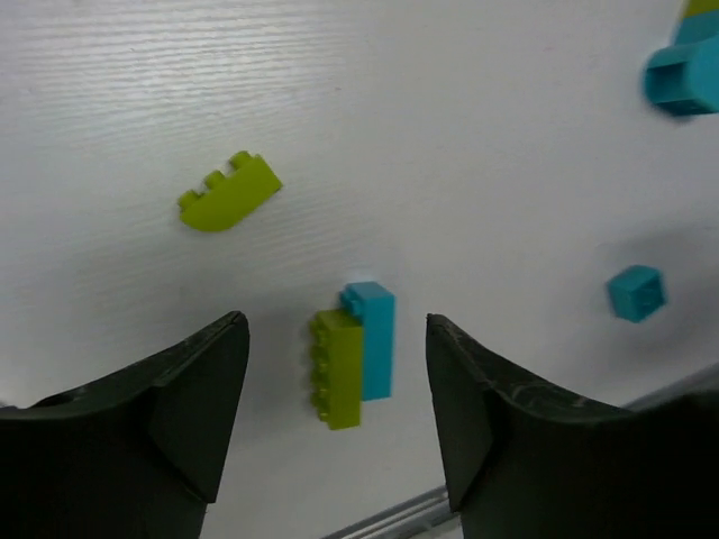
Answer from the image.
Would the lime green lego seen at (233, 195) be to the right of the fingers in this picture? Reply YES or NO. NO.
For a robot that picked up the lime green lego seen at (233, 195), which way would it carry it to reach the cyan lego seen at (367, 302), left or right in the frame? Right.
Is 140 mm of forward travel too little to carry the fingertips to the point where they line up with the lime green lego seen at (233, 195)? Reply YES or NO. NO.
In this photo, which way must the lime green lego seen at (233, 195) travel vertically to reach the cyan lego seen at (367, 302): up or down? Down.
Will the fingertips go beyond the cyan lego seen at (367, 302) if the gripper is pushed forward 44 mm? Reply YES or NO. NO.
